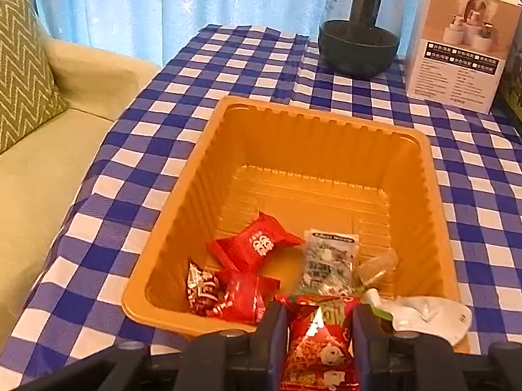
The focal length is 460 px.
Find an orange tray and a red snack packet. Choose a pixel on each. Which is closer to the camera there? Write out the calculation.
Orange tray: pixel (308, 168), depth ≈ 48.0 cm
Red snack packet: pixel (242, 252), depth ≈ 36.6 cm
Comparison: 36.6 < 48.0
Closer to the camera: red snack packet
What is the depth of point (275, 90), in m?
0.621
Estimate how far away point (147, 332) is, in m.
0.313
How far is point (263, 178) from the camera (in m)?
0.469
